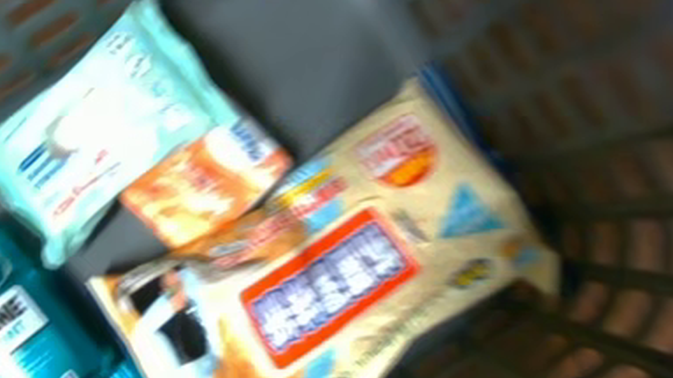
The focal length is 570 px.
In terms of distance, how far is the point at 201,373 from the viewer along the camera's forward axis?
250 mm

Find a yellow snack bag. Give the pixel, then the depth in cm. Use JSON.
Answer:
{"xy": [336, 287], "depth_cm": 26.9}

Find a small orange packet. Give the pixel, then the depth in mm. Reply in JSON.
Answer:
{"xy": [204, 181], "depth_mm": 273}

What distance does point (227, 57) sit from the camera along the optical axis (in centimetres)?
30.9

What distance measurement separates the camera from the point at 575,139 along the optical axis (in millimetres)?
266

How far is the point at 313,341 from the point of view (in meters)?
0.261

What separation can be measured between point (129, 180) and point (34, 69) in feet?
0.239

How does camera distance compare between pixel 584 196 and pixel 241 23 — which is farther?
pixel 241 23

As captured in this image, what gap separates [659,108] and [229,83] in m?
0.197

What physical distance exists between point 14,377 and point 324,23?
240 millimetres

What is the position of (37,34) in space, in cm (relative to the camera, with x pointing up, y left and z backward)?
(6.9, 13.2, -24.0)

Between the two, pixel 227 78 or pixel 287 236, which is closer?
pixel 287 236

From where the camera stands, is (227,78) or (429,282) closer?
(429,282)

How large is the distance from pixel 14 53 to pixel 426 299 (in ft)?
0.722

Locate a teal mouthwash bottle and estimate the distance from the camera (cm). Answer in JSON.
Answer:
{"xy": [4, 333], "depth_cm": 24.9}

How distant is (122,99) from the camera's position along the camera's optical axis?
0.260 m

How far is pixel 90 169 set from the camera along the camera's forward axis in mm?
258

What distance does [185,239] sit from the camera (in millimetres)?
271

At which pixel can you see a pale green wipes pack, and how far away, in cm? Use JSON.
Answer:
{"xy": [99, 122], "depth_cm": 26.0}

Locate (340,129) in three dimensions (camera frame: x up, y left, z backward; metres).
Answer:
(0.033, -0.001, -0.319)

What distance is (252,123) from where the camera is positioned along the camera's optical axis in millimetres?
282
